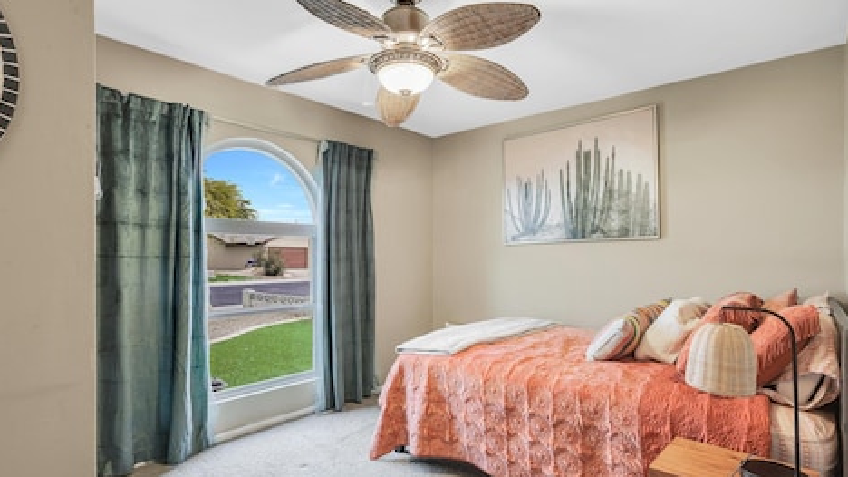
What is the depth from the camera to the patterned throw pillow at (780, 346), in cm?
174.6
